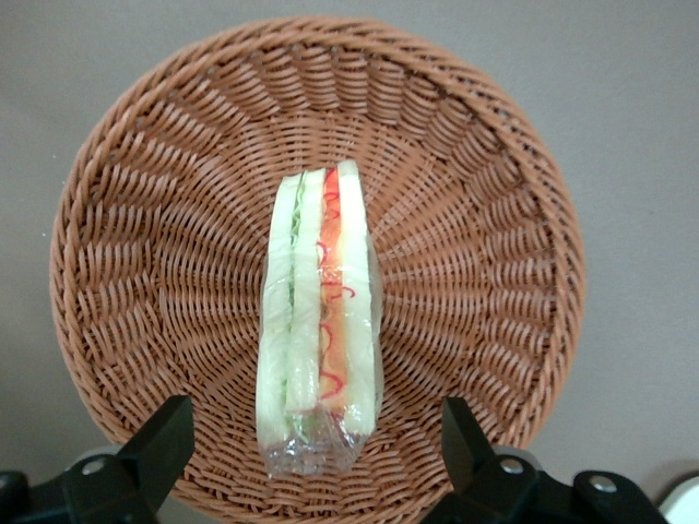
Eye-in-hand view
In m, what are the coordinates of the sandwich in a camera-aligned frame (x forward, y right, z down) whose origin is the gripper's fingertip point? Answer: (0.019, -0.002, -0.031)
